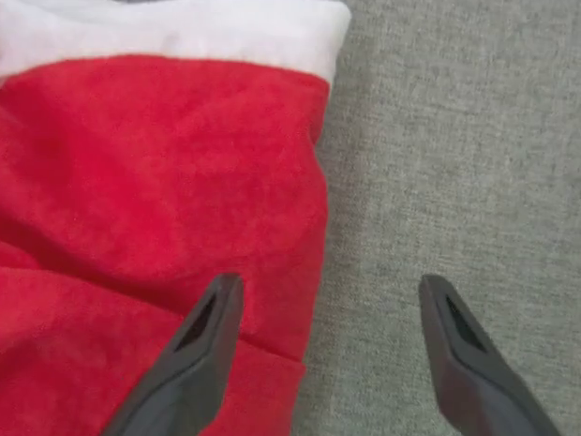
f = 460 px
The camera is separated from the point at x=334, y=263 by 0.144 m.
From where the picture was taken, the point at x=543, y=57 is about 0.148 m away.
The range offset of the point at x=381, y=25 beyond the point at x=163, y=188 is 0.021 m.
